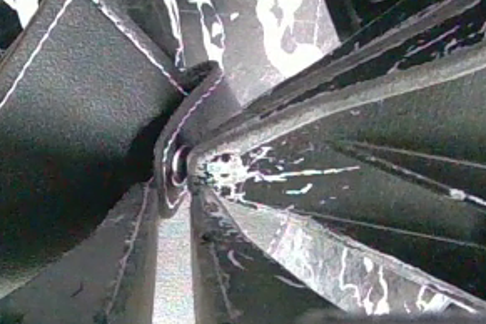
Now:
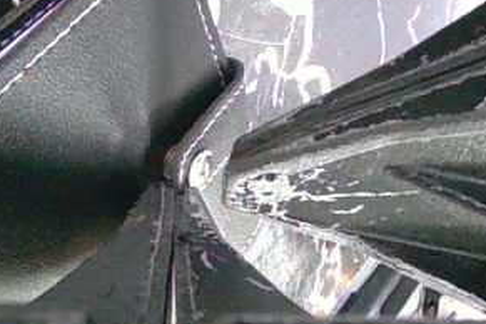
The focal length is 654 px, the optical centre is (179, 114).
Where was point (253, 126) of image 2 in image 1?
hidden
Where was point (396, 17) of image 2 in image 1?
hidden
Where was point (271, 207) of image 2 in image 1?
moved
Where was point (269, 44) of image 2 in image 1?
hidden
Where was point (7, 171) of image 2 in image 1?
moved
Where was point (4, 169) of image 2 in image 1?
moved
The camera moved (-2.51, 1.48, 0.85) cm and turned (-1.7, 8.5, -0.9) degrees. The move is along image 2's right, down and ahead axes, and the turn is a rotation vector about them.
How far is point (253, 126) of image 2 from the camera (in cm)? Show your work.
Same point in image 1: hidden, so can't triangulate
Estimated depth ≈ 20.2 cm
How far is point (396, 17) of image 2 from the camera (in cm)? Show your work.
Same point in image 1: hidden, so can't triangulate
Estimated depth ≈ 26.2 cm
